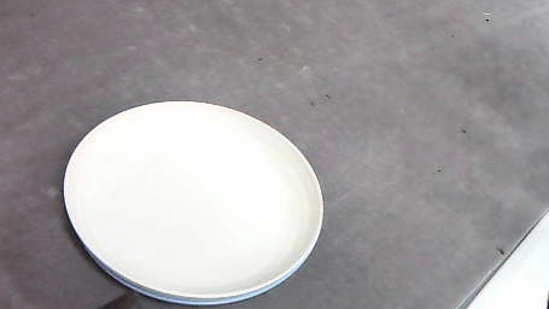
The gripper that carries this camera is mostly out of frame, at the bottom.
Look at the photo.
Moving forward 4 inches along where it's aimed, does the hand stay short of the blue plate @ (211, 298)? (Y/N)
Y
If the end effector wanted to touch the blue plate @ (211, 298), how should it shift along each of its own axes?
left 4.0 inches, down 6.4 inches, forward 9.8 inches
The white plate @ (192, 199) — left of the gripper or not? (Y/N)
Y
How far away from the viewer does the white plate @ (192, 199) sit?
18.8 inches
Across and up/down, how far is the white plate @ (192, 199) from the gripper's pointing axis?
left 5.3 inches, down 4.6 inches
